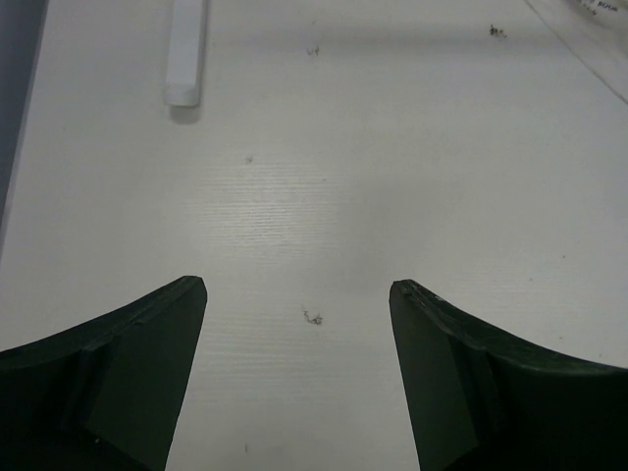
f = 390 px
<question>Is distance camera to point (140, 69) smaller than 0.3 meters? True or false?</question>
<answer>false</answer>
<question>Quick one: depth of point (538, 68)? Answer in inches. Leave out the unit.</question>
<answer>15</answer>
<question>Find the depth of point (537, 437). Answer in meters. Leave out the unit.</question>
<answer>0.06</answer>
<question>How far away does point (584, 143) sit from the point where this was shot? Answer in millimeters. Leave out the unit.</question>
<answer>374</answer>
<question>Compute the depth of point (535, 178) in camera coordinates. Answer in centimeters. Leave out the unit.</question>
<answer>37</answer>
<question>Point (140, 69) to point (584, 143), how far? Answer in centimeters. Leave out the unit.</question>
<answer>45</answer>
